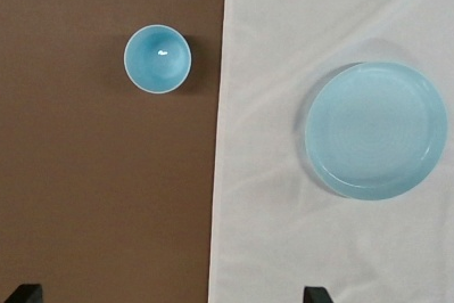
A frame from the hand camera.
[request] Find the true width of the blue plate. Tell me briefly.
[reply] Looks like 192 millimeters.
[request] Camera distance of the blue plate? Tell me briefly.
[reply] Depth: 583 millimeters.
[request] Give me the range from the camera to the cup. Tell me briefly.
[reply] Roughly 575 millimeters.
